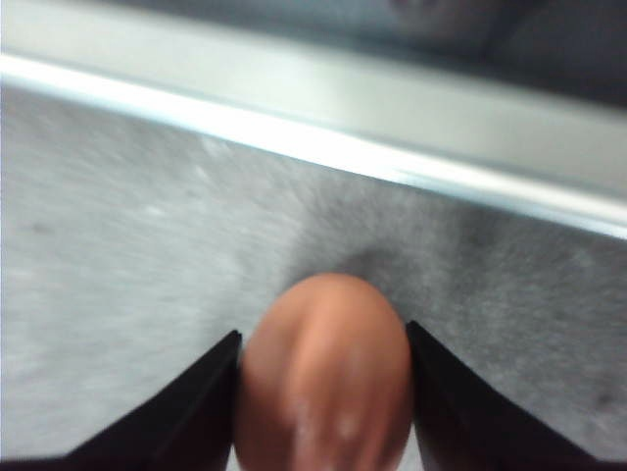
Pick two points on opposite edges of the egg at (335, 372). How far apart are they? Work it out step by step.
True size ≈ 3.7 cm
Endpoints: (240, 372), (410, 372)
Size in pixels = 410 - 240 = 170 px
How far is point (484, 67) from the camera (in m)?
0.140
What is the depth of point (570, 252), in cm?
13.4
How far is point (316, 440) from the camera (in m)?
0.080
